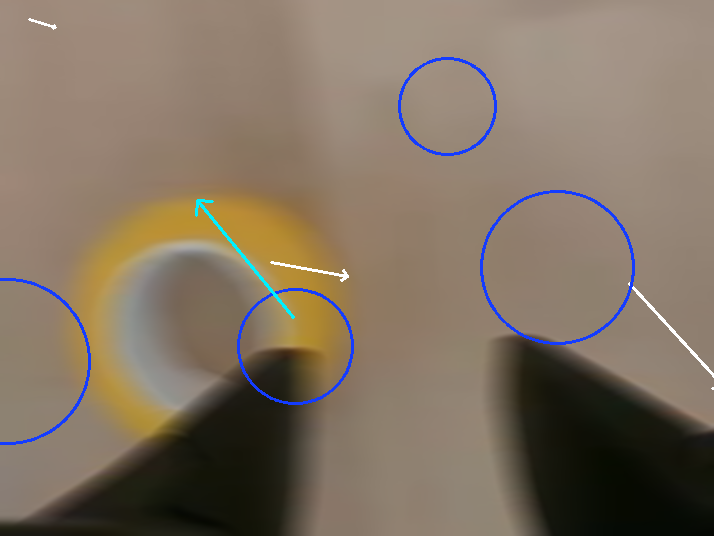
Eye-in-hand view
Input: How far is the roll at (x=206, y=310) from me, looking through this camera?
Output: Seen from the camera, the roll at (x=206, y=310) lies at a depth of 206mm.
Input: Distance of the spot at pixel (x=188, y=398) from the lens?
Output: From the viewpoint of this photo, the spot at pixel (x=188, y=398) is 188mm away.
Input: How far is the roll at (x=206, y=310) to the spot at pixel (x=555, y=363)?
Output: distance from the roll at (x=206, y=310) to the spot at pixel (x=555, y=363) is roughly 130mm
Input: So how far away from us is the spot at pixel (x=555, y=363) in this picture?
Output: Measured from the camera, the spot at pixel (x=555, y=363) is 94mm away.
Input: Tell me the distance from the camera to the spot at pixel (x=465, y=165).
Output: The spot at pixel (x=465, y=165) is at a depth of 188mm.
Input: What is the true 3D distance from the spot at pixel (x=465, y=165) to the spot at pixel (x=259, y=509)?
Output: The Euclidean distance from the spot at pixel (x=465, y=165) to the spot at pixel (x=259, y=509) measures 132mm.
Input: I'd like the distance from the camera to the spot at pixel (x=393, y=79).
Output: Looking through the camera, the spot at pixel (x=393, y=79) is about 188mm away.
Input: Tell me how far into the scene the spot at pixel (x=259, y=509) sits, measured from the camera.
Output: The camera is separated from the spot at pixel (x=259, y=509) by 71mm.
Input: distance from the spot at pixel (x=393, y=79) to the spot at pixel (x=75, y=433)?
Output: The distance from the spot at pixel (x=393, y=79) to the spot at pixel (x=75, y=433) is 138mm.
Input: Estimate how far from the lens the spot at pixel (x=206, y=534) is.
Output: The camera is separated from the spot at pixel (x=206, y=534) by 56mm.
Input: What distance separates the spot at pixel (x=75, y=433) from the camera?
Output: The spot at pixel (x=75, y=433) lies at roughly 219mm from the camera.
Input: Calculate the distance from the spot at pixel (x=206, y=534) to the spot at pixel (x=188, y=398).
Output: The distance from the spot at pixel (x=206, y=534) to the spot at pixel (x=188, y=398) is 136mm.
